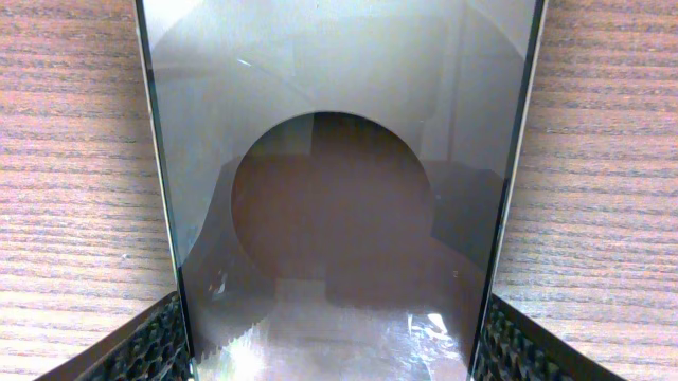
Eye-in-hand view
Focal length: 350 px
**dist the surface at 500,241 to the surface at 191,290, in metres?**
~0.079 metres

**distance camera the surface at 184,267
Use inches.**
~3.3 inches

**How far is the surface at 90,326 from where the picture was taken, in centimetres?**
~10.1 centimetres

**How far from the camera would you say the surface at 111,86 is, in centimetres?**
~7.9 centimetres

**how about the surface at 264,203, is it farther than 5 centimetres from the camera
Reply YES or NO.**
YES

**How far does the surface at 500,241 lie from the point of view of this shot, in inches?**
~3.5 inches

